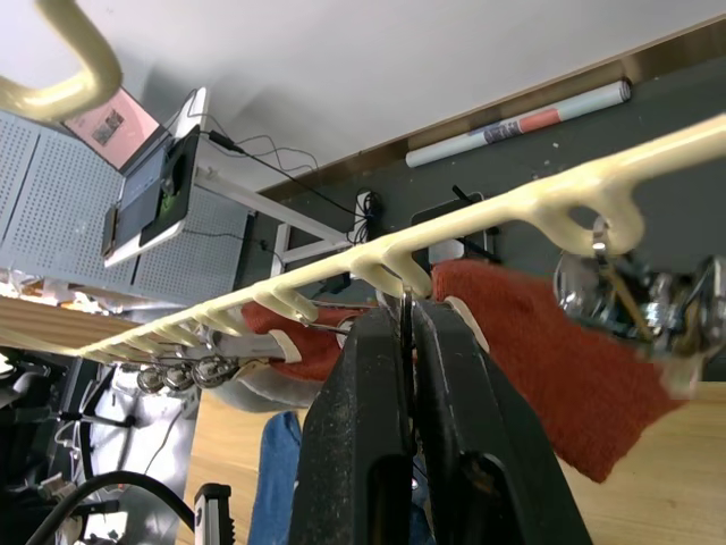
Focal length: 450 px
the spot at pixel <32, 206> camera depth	135.4 centimeters
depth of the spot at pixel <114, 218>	129.2 centimeters
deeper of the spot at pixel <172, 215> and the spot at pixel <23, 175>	the spot at pixel <23, 175>
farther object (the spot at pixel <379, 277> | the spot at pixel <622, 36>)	the spot at pixel <622, 36>
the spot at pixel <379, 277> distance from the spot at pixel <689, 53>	114.4 centimeters
